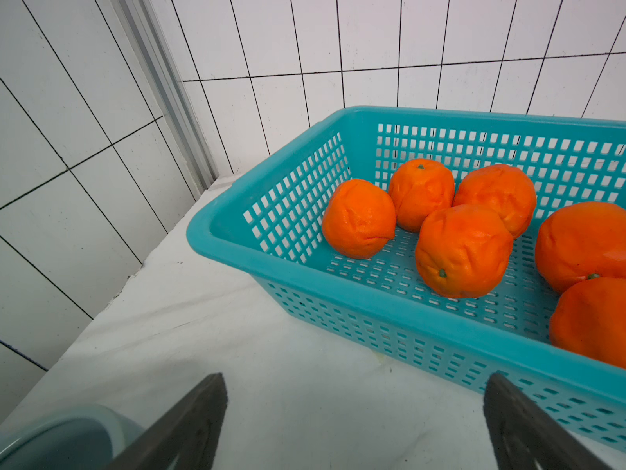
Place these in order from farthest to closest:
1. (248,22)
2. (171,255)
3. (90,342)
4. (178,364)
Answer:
(248,22)
(171,255)
(90,342)
(178,364)

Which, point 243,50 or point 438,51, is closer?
point 438,51

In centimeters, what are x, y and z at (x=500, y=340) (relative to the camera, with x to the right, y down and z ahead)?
(6.9, 3.6, 8.8)

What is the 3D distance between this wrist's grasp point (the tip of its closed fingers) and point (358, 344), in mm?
109

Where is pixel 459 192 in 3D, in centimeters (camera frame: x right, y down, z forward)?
(13.5, -3.6, 22.6)

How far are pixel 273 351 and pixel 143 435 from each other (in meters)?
0.140

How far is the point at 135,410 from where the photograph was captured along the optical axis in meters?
0.193

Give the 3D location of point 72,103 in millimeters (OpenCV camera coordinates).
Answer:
(-255, -132, 323)

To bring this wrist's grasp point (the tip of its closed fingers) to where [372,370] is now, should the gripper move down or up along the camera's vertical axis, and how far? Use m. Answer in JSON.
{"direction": "down", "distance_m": 0.039}

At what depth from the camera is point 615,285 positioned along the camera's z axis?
5.22 inches

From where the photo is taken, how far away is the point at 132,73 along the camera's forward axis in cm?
38.7

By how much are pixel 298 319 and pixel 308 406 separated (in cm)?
6.2

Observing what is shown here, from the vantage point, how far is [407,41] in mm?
320

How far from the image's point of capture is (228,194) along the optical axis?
187 mm

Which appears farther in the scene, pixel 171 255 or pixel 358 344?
pixel 171 255

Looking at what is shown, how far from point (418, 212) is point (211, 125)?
13.98 inches

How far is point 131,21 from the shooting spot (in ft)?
1.192

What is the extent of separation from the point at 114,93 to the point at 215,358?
345 mm

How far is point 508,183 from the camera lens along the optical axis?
0.658 ft

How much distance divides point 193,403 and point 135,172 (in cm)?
39.5

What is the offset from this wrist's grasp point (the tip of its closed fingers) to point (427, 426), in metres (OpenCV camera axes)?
(0.057, 0.058, 0.057)

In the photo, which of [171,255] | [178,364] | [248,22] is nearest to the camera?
[178,364]

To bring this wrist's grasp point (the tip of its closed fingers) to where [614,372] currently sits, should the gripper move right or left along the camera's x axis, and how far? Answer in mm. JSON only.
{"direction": "right", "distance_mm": 86}

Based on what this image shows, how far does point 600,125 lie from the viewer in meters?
0.192

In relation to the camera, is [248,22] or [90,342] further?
[248,22]

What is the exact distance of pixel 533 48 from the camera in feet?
0.964
